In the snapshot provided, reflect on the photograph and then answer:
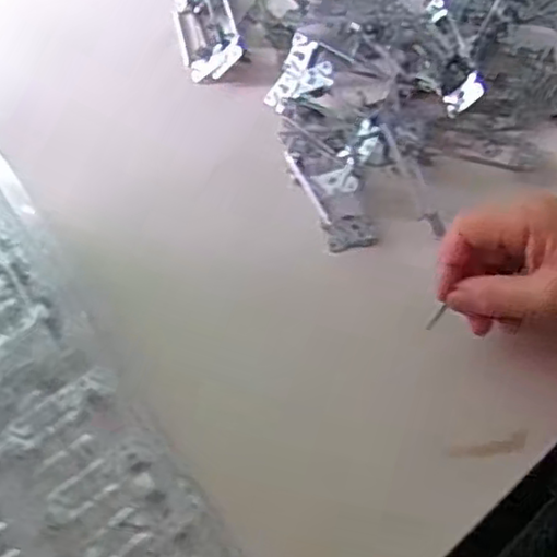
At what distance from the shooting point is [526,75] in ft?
1.864

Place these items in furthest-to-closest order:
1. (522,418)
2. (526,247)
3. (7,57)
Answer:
(7,57) > (522,418) > (526,247)

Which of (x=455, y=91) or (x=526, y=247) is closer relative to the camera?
(x=526, y=247)

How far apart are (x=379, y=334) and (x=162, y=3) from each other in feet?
1.278

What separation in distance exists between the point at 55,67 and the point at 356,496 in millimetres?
537

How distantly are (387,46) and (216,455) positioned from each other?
346 mm

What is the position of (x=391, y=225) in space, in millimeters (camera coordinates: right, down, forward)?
(81, -38, 540)

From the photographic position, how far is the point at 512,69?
0.569 meters

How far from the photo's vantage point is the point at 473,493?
2.044ft

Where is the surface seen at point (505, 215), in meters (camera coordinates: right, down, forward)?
(0.133, -0.036, 0.439)

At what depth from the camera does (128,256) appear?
0.582m

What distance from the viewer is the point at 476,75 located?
56.1cm

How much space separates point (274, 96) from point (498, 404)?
0.304 metres

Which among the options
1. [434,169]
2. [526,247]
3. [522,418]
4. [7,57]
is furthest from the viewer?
[7,57]

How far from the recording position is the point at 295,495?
63.0cm

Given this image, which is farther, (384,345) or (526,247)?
(384,345)

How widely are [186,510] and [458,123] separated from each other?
343mm

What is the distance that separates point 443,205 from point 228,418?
0.241 meters

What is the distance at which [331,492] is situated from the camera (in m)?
0.631

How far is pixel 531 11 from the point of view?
614mm

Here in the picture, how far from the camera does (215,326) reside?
61.1 cm

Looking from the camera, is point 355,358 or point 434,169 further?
point 355,358

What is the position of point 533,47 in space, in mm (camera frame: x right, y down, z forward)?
(198, -179, 573)
